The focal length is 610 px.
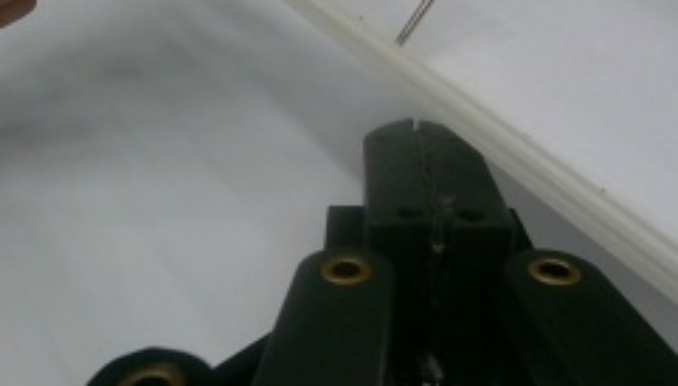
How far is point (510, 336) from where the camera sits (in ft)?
0.231

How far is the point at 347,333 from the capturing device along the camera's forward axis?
63 mm

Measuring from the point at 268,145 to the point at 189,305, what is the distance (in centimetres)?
10.0

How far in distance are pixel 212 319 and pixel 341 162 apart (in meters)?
0.105

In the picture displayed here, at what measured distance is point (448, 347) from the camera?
0.082m

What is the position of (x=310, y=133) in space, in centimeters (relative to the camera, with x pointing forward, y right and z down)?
(34.1, -1.5, -3.3)

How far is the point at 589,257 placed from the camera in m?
0.278

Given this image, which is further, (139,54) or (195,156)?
(139,54)

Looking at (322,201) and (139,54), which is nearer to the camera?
(322,201)

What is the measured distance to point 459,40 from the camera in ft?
1.246

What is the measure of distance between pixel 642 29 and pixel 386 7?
0.540 ft

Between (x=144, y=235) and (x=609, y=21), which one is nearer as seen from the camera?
(x=144, y=235)

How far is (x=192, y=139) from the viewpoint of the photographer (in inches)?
13.63

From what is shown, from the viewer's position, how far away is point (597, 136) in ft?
1.057

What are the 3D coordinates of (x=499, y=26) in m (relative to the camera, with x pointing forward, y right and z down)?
(0.386, 0.104, -0.107)

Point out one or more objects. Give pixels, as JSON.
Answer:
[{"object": "strip", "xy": [350, 32]}]

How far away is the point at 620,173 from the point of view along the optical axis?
0.306m
